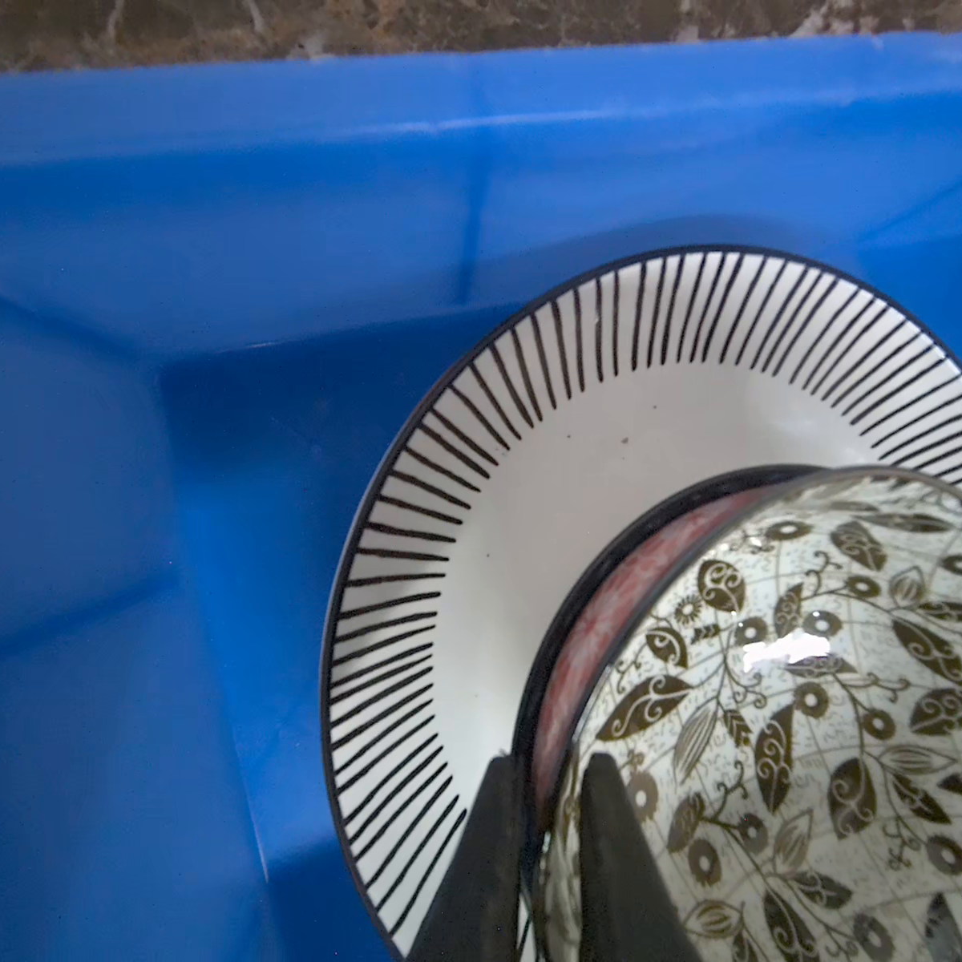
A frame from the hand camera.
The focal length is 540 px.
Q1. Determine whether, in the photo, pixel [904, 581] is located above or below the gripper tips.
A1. above

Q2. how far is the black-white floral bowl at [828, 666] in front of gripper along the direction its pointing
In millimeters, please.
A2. 43 mm

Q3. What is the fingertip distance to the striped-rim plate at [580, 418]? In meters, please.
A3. 0.088 m

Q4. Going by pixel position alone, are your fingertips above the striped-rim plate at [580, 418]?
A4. no

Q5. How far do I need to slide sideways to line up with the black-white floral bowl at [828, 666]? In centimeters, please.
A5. right: 7.3 cm

